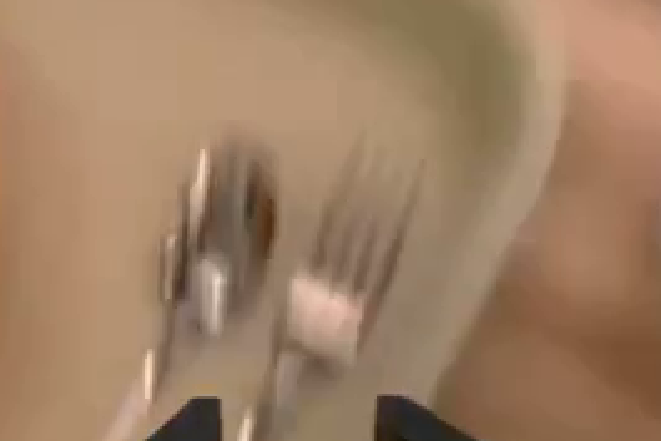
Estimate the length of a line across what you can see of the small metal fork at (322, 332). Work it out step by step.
Physical span: about 2.7 cm
Opposite edges: (280, 316), (359, 347)
Span in the image = sqrt((359 - 280)^2 + (347 - 316)^2) = 85 px
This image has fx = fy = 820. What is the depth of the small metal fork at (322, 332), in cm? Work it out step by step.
Depth = focal length * physical span / span in the image = 820 * 2.7 / 85 = 26.0 cm
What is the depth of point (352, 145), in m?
0.28
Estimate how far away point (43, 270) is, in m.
0.28
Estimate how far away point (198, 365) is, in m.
0.26
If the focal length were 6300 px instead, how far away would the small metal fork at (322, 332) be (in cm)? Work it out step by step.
Depth = focal length * physical span / span in the image = 6300 * 2.7 / 85 = 200.1 cm
